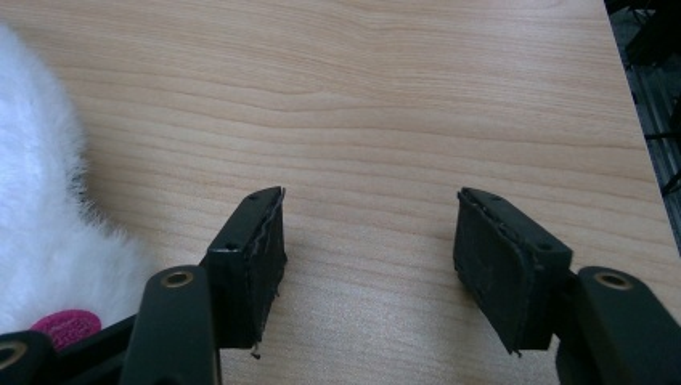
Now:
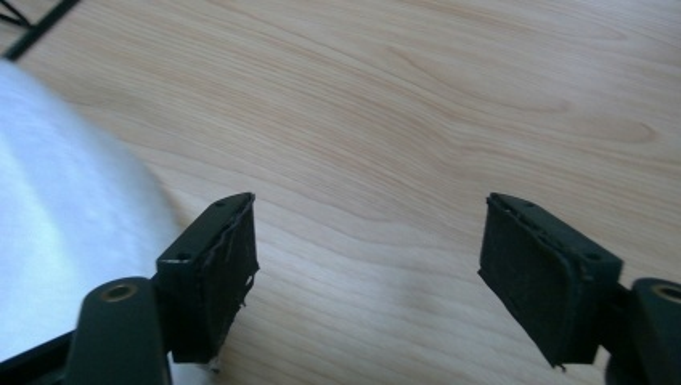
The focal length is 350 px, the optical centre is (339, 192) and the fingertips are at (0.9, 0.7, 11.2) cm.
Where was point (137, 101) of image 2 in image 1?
[40, 32]
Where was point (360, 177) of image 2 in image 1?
[279, 62]
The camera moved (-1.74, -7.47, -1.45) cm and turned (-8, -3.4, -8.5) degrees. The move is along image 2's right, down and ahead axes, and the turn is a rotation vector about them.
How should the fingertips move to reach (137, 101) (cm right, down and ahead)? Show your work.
Same point in image 1: (40, 32)
Lens distortion: small
Corrected for the turn = (40, 32) rotated by (8, 3.4, 8.5) degrees = (82, -66)
Shift in y = -66 - 101 = -167 px
Pixels from centre = -66 - 192 = -258 px
Depth = (focal length * move down - pixels from centre * move ahead) / shift = (350 * (-7.47) - (-258) * (-1.45)) / (-167) = (-2614.5 - 374.1) / (-167) = -2988.6 / (-167) = 17.9 cm
Right of the camera = (x - centre x) * depth / focal length = (137 - 339) * 17.9 / 350 = -10.3 cm
Down from the camera = (y - centre y) * depth / focal length = (101 - 192) * 17.9 / 350 = -4.7 cm
Offset = (right, down, depth) - fingertips = (-10.3, -4.7, 17.9) - (0.9, 0.7, 11.2) = (-11.2, -5.4, 6.7) cm
Between the fingers? no
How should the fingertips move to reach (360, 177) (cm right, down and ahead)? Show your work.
Same point in image 1: (279, 62)
Lens distortion: small
Corrected for the turn = (279, 62) rotated by (8, 3.4, 8.5) degrees = (322, -2)
Shift in y = -2 - 177 = -179 px
Pixels from centre = -2 - 192 = -194 px
Depth = (focal length * move down - pixels from centre * move ahead) / shift = (350 * (-7.47) - (-194) * (-1.45)) / (-179) = (-2614.5 - 281.3) / (-179) = -2895.8 / (-179) = 16.2 cm
Right of the camera = (x - centre x) * depth / focal length = (360 - 339) * 16.2 / 350 = 1.0 cm
Down from the camera = (y - centre y) * depth / focal length = (177 - 192) * 16.2 / 350 = -0.7 cm
Offset = (right, down, depth) - fingertips = (1.0, -0.7, 16.2) - (0.9, 0.7, 11.2) = (0.1, -1.4, 5.0) cm
Between the fingers? no
